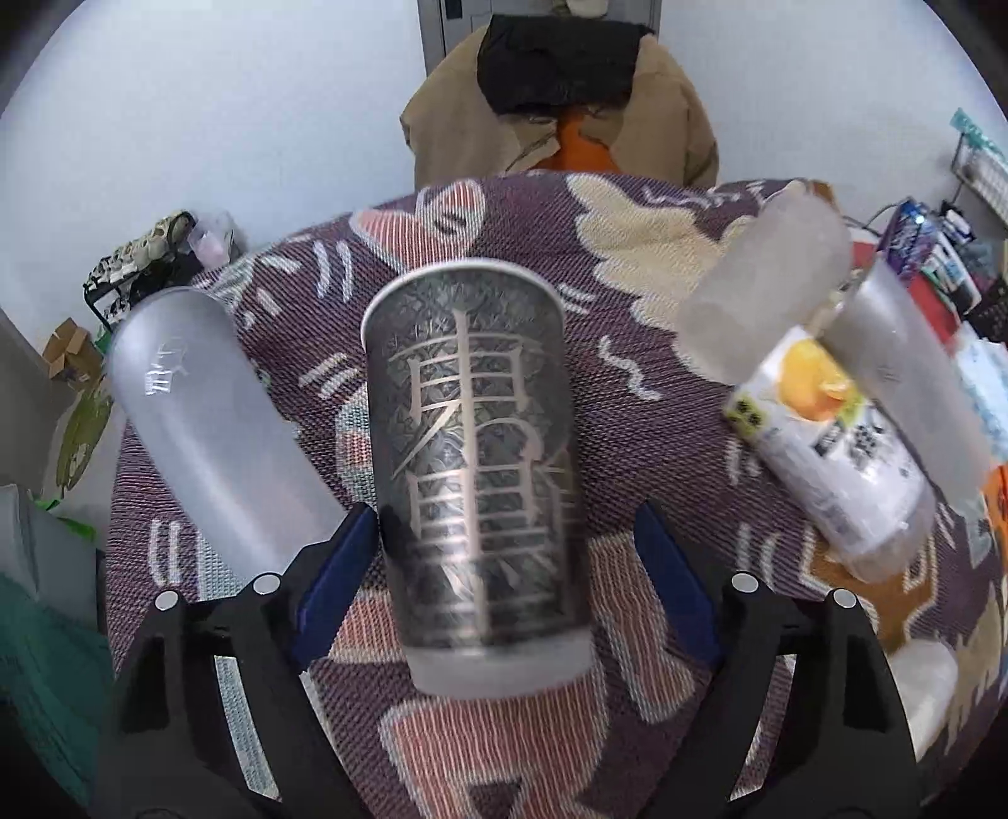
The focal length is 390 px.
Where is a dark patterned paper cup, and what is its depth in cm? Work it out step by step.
Pixel: (470, 407)
Endpoints: (377, 488), (575, 469)
Size in pixels = √((575 − 377)² + (488 − 469)²) = 199 px
True size ≈ 6.1 cm
Distance from the camera = focal length × true size ÷ size in pixels = 390 × 6.1 ÷ 199 = 12.0 cm
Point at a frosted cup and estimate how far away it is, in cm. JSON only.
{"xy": [215, 436], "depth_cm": 12.4}
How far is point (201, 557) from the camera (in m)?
0.15
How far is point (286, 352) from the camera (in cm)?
21.4
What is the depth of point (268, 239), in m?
1.30
